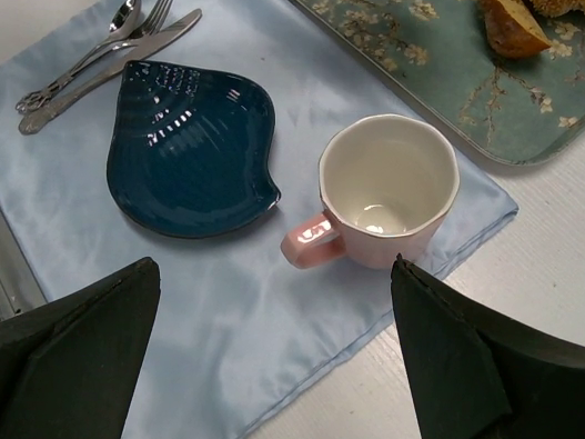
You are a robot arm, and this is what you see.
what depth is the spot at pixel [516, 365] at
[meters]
Around 0.069 meters.
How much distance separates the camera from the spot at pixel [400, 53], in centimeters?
Around 41.8 centimeters.
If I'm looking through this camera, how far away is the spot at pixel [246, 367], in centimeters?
Around 33.0 centimeters.
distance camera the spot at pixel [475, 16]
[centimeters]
Around 42.2 centimeters.
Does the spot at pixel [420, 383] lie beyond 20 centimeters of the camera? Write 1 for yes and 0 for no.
0
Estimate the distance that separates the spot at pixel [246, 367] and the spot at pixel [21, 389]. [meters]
Around 0.272 meters.
